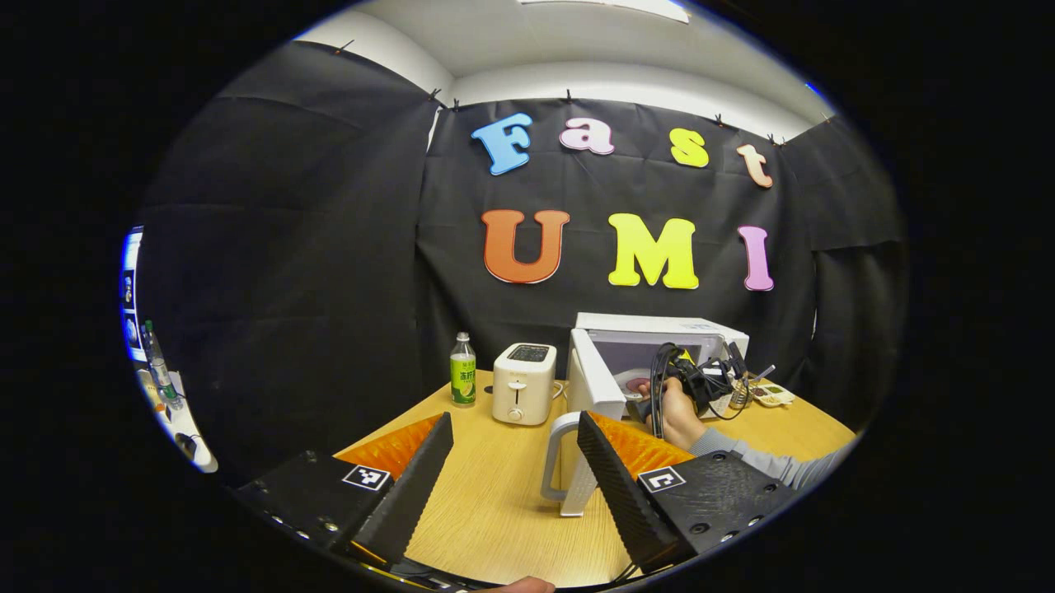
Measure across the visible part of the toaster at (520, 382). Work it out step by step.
True span ≈ 12.0 cm
Opposite edges: (494, 380), (552, 386)
Span in pixels = sqrt((552 - 494)^2 + (386 - 380)^2) = 58 px
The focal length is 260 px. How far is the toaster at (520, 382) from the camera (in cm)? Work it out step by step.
Distance = focal length * true span / span in pixels = 260 * 12.0 / 58 = 53.8 cm
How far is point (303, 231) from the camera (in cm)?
53.2
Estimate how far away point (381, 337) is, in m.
0.817
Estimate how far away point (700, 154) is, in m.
0.775
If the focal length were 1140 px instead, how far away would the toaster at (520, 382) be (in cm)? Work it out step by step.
Distance = focal length * true span / span in pixels = 1140 * 12.0 / 58 = 235.9 cm
